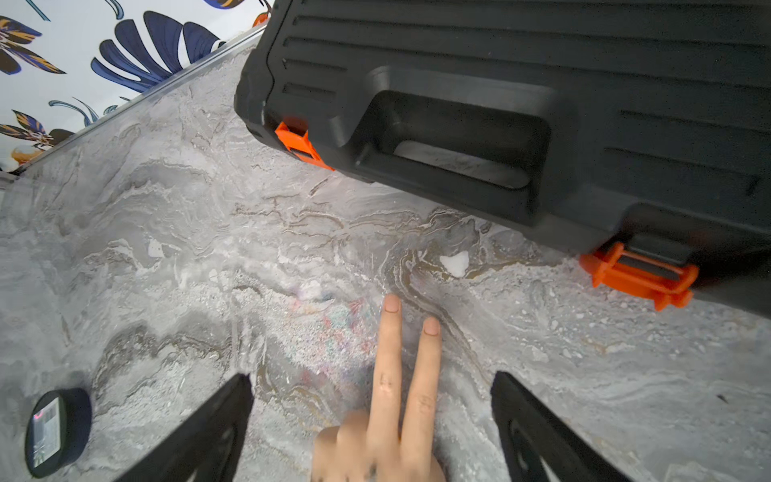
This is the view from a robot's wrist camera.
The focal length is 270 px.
What is the flat round black disc located at 56,431's position relative to the fingertips, in the tool frame? 34.0 cm left; 21.6 cm down; 10.4 cm forward
What is the black hard case located at 500,104's position relative to the fingertips, in the tool frame? 6.8 cm right; 8.2 cm up; 10.0 cm forward
